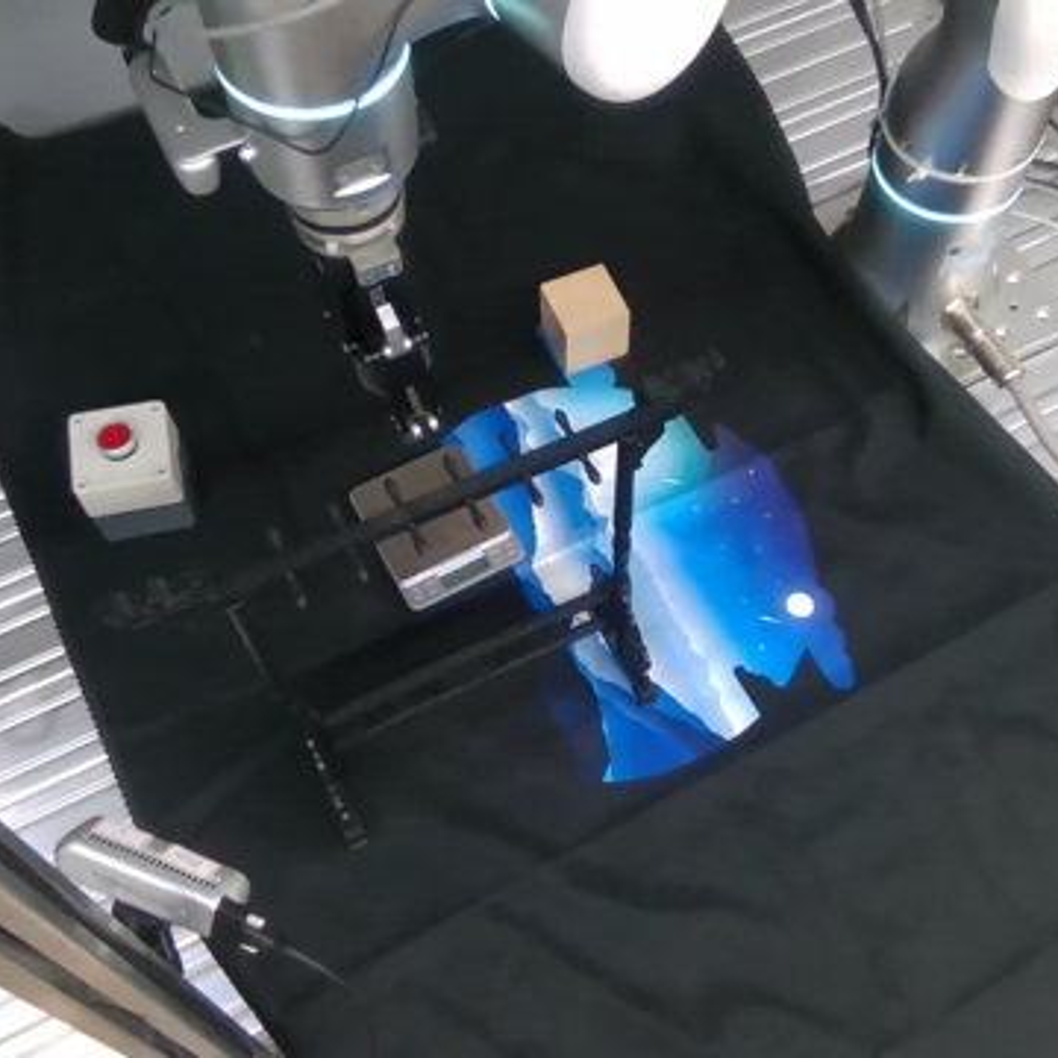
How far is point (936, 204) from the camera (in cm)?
107.1
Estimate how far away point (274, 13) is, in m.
0.625
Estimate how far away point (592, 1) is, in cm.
61.1
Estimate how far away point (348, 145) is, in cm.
70.7
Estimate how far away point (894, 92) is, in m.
1.043
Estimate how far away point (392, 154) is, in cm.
73.4
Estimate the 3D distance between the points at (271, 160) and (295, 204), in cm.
3.2
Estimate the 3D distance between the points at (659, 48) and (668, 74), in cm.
2.4
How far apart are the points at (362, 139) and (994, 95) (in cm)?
49.2
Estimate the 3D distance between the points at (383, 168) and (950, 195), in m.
0.512
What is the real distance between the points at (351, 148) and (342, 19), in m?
0.082
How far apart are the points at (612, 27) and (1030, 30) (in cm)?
41.0
